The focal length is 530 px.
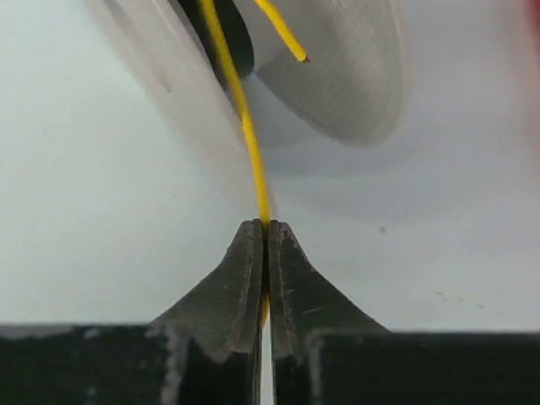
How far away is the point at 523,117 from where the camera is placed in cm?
37.0

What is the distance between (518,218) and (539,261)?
0.109 ft

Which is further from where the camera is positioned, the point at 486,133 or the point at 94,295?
the point at 486,133

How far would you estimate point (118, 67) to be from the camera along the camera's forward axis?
32.1 cm

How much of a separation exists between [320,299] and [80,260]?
252 mm

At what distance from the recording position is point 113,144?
318mm

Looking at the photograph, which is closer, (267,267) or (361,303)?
(267,267)

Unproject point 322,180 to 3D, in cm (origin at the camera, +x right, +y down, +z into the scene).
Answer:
(3.3, -1.5, 34.0)

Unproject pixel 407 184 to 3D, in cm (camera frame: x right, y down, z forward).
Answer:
(9.1, -1.2, 35.1)

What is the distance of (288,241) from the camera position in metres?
0.126

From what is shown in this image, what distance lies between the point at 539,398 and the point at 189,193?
0.300 metres

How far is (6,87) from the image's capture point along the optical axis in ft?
1.013

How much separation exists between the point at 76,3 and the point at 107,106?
0.220 feet

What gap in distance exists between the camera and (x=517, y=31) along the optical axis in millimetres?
373

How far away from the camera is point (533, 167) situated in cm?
36.9

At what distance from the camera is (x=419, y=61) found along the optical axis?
0.358 metres

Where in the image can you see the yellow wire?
(228,64)

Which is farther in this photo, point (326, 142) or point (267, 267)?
point (326, 142)
